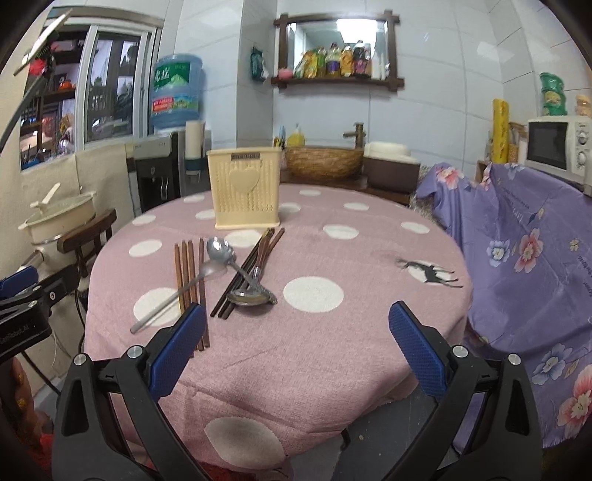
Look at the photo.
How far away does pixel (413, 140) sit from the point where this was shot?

1081 millimeters

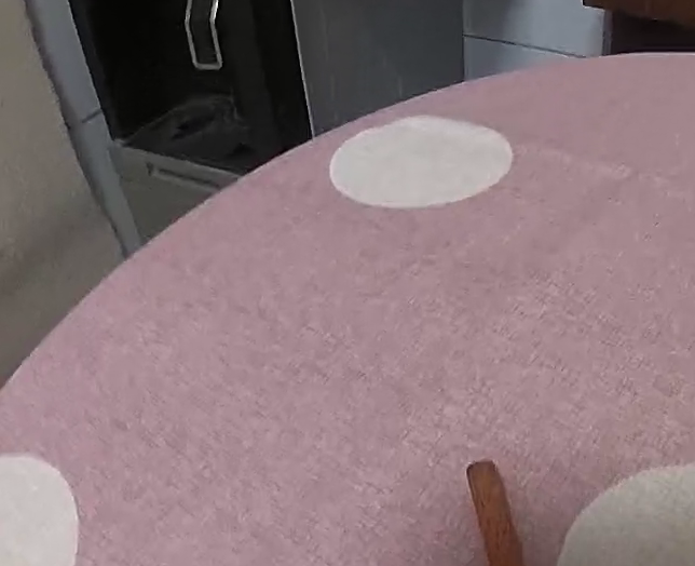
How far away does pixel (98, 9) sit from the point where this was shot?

641 millimeters

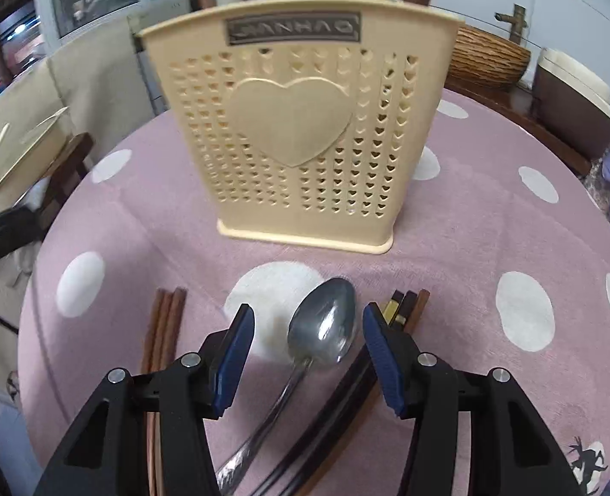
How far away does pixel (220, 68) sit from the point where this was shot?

91 millimeters

